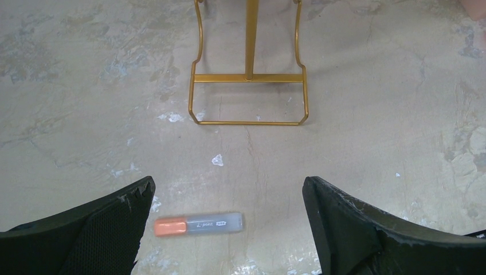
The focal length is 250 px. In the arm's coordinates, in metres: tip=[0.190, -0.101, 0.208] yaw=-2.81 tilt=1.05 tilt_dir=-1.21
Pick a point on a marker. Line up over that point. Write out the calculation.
Marker: at (216, 223)
Spot straight below the gripper: (245, 188)
Gap right in the image ≈ -0.036 m
Gap up in the image ≈ -0.045 m
Image right, in the arm's axes = (cos(yaw), sin(yaw)) = (cos(-2.81), sin(-2.81)) = (-0.946, -0.326)
Image up, in the arm's axes = (-sin(yaw), cos(yaw)) = (0.326, -0.946)
Move = gap right · image right + gap up · image up = -0.036 · (-0.946, -0.326) + (-0.045) · (0.326, -0.946) = (0.019, 0.054) m
Target = tip + move = (0.190, -0.101) + (0.019, 0.054) = (0.209, -0.047) m
Length of the move = √(0.019² + 0.054²) = 0.057 m
Lined up already (within 0.02 m)? 0.057 ≥ 0.02, so no
